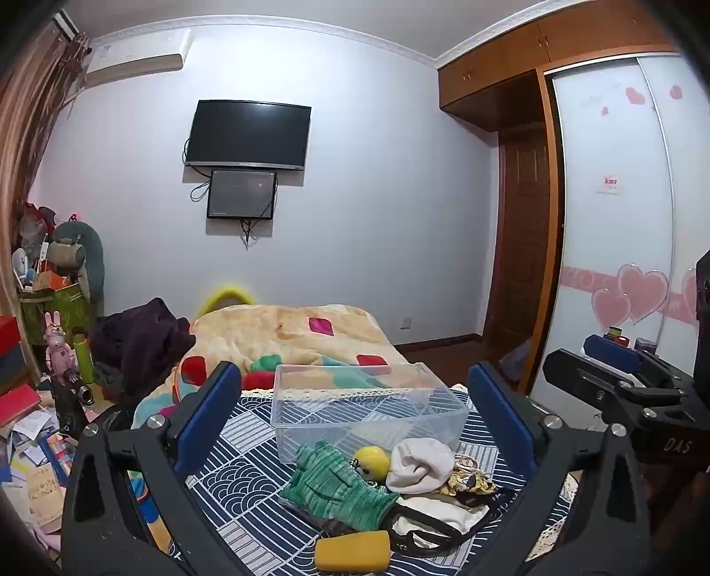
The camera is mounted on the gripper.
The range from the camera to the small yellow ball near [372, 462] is 0.262 meters.
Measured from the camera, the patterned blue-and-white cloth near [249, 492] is 0.225 meters away.
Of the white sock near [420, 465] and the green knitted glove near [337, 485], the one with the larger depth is the white sock.
